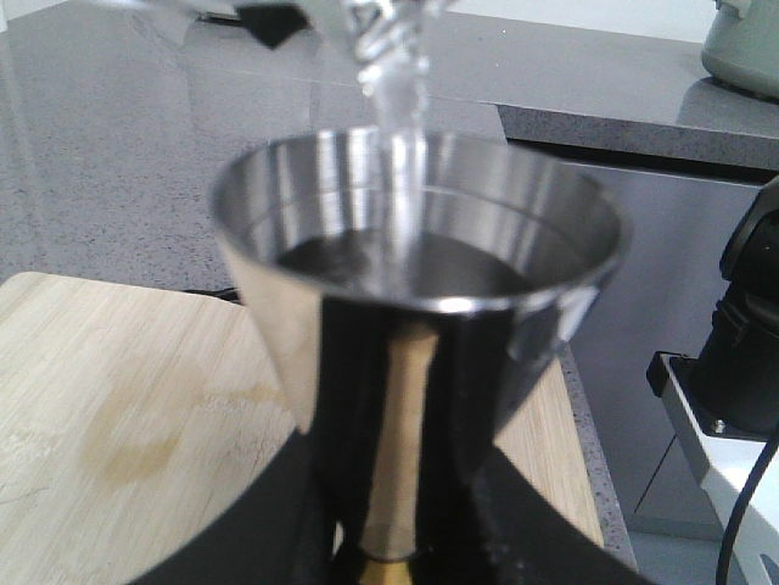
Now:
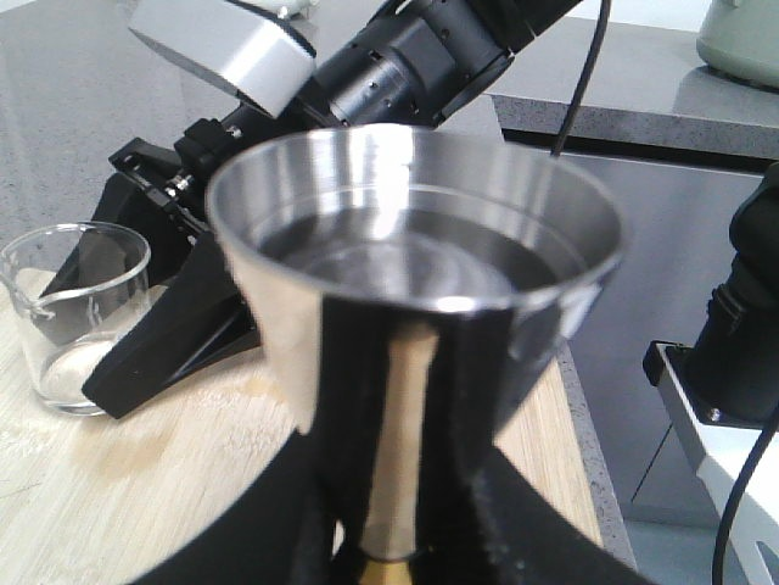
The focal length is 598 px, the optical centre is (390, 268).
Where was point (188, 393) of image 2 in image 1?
[194, 399]
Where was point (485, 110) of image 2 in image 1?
[490, 119]
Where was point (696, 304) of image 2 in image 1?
[701, 315]
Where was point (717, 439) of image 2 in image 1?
[721, 451]
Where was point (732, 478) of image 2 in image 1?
[736, 490]
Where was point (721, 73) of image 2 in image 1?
[725, 85]
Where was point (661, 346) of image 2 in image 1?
[665, 357]
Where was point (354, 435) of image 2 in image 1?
on the gripper
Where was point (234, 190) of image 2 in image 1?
moved
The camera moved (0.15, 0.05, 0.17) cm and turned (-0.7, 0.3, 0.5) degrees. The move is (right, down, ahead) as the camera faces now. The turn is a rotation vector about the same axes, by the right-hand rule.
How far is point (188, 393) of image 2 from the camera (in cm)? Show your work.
Match in image 1: (194, 399)
Lens distortion: small
Without the rotation = (194, 399) rotated by (0.7, -0.3, -0.5) degrees = (192, 393)
Parallax in x = 192 − 188 = 4 px, too small to triangulate
Depth by eye ≈ 25.2 cm
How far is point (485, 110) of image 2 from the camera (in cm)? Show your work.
Match in image 1: (490, 119)
Lens distortion: small
Without the rotation = (490, 119) rotated by (0.7, -0.3, -0.5) degrees = (486, 110)
Parallax in x = 486 − 485 = 1 px, too small to triangulate
Depth by eye ≈ 66.9 cm
